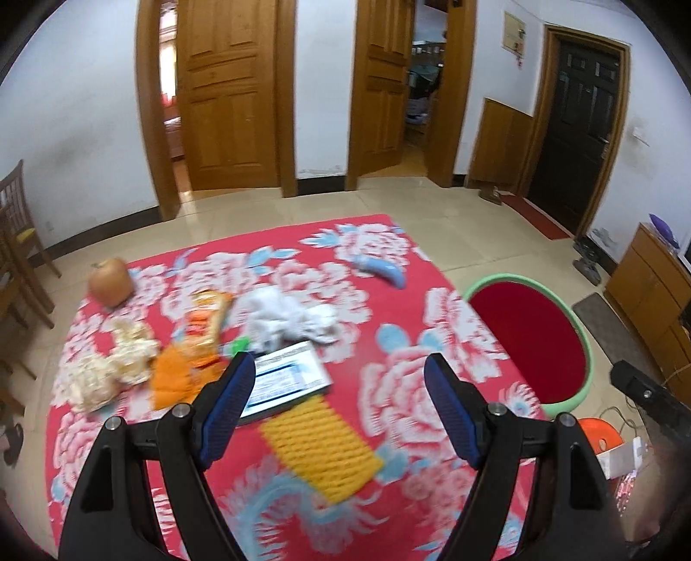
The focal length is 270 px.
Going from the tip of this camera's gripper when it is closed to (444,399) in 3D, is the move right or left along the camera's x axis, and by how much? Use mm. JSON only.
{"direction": "right", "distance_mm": 39}

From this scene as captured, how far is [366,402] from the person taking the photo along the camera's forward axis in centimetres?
21.4

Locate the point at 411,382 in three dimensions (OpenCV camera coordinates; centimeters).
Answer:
(6.3, 9.0, 22.9)

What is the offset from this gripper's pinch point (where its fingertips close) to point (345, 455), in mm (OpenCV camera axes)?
(2, 88, 33)

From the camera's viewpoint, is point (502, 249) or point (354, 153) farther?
point (354, 153)

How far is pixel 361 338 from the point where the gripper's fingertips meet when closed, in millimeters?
138

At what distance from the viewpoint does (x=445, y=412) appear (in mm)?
86

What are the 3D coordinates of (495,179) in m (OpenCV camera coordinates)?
(1.490, -1.038, 2.152)

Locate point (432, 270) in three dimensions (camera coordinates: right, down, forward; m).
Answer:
(0.124, -0.020, 0.352)

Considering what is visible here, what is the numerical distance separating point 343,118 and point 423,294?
63.18 inches

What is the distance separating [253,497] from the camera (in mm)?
144

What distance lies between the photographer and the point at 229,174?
70.37 inches

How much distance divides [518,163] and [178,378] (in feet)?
9.738

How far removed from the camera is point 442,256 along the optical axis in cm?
132.4

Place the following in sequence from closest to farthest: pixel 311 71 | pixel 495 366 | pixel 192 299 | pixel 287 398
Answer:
pixel 287 398 < pixel 495 366 < pixel 192 299 < pixel 311 71

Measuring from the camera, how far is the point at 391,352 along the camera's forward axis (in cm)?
25.4

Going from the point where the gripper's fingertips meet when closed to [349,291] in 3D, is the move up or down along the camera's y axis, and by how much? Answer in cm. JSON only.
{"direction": "up", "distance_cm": 2.7}

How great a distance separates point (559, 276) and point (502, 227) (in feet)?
1.843

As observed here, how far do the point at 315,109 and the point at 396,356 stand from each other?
1641 mm

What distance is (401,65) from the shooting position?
1.684 meters

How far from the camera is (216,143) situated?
63.61 inches

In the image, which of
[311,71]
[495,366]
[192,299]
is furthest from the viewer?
[311,71]

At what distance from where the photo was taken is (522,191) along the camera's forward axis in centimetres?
222.1

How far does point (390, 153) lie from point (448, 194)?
0.713 metres

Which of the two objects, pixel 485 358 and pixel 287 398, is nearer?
pixel 287 398

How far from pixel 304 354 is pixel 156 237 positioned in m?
1.674
